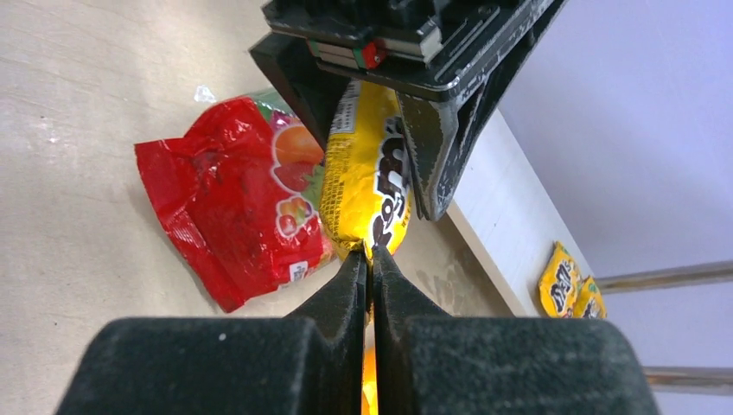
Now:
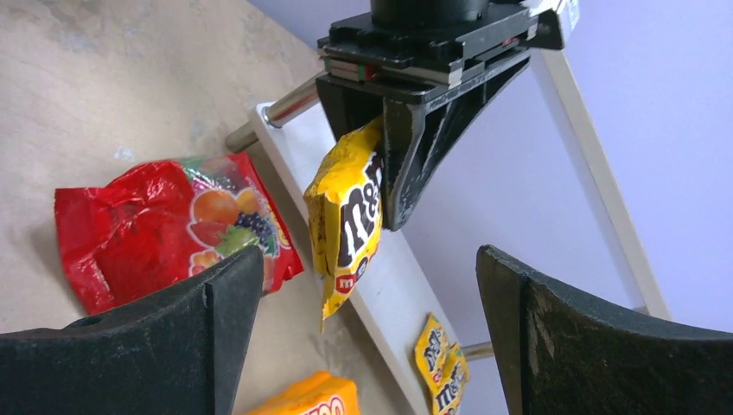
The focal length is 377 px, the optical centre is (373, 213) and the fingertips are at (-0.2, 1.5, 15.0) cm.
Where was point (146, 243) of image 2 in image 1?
[232, 193]
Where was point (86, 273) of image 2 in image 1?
[182, 227]
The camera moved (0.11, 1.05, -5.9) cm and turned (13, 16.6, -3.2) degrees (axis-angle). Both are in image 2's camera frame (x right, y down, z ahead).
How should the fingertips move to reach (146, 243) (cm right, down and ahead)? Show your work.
Match in image 1: (232, 193)
Lens distortion: small
Without the rotation = (232, 193) rotated by (-13, -16.6, 3.2) degrees = (84, 271)
Disparity in x = 84 - 146 = -62 px
Pixels from centre = 84 - 373 = -289 px
Depth = (focal length * move right - pixels from centre * move ahead) / disparity = (377 * 0.11 - (-289) * (-5.9)) / (-62) = (41.47 - 1705.1) / (-62) = -1663.63 / (-62) = 26.8 cm
Right of the camera ≈ -16.3 cm
Down from the camera ≈ 2.1 cm
Offset = (right, down, depth) - fingertips = (-16.3, 2.1, 26.8) - (-0.2, 1.5, 15.0) = (-16.1, 0.6, 11.8) cm
Between the fingers? no
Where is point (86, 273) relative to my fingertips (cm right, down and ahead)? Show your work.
Match in image 1: (182, 227)
Lens distortion: small
Without the rotation = (182, 227) rotated by (-13, -16.6, 3.2) degrees = (0, 312)
Disparity in x = 0 - 86 = -86 px
Pixels from centre = 0 - 373 = -373 px
Depth = (focal length * move right - pixels from centre * move ahead) / disparity = (377 * 0.11 - (-373) * (-5.9)) / (-86) = (41.47 - 2200.7) / (-86) = -2159.23 / (-86) = 25.1 cm
Right of the camera ≈ -19.4 cm
Down from the camera ≈ 4.0 cm
Offset = (right, down, depth) - fingertips = (-19.4, 4.0, 25.1) - (-0.2, 1.5, 15.0) = (-19.2, 2.5, 10.1) cm
Between the fingers? no
